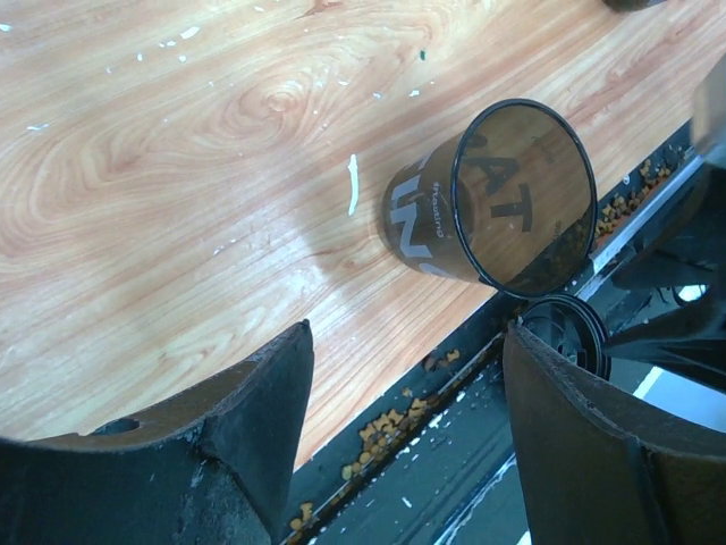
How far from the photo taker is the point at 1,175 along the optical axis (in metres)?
0.21

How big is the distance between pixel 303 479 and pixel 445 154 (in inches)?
7.84

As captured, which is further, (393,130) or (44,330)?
(393,130)

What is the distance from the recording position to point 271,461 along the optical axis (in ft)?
0.34

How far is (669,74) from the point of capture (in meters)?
0.41

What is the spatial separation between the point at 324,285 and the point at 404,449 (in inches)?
4.38

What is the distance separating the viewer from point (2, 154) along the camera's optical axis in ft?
0.69

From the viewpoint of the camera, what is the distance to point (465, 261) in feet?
0.68

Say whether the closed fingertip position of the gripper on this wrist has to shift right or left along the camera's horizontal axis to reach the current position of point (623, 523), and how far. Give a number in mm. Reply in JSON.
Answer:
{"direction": "right", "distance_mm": 21}

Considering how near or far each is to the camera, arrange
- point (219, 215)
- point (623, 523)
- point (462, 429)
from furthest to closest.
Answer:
1. point (462, 429)
2. point (219, 215)
3. point (623, 523)

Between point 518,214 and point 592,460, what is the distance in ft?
0.70

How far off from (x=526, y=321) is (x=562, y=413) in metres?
0.26

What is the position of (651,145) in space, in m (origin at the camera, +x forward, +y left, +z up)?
(0.399, -0.249, 0.110)

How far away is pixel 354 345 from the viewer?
0.913 feet

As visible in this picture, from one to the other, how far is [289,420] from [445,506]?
227 millimetres

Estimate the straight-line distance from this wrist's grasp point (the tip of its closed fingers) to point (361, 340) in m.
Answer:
0.13

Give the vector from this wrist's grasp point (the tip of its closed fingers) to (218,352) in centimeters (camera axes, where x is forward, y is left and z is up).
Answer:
(9.8, 8.4, -2.0)

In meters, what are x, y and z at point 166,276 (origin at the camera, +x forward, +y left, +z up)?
(0.237, 0.090, -0.002)

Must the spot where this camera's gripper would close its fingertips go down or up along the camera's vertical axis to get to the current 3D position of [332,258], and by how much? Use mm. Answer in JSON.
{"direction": "up", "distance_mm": 27}

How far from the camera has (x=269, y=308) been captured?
10.14 inches

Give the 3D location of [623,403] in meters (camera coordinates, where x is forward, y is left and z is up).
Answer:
(0.084, -0.047, -0.024)

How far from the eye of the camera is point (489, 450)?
32.0 centimetres

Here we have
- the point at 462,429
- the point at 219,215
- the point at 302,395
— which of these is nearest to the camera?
the point at 302,395

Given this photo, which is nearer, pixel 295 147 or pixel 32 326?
pixel 32 326

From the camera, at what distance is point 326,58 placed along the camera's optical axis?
10.68 inches

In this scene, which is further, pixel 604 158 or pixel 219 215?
pixel 604 158

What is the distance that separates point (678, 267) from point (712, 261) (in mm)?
20
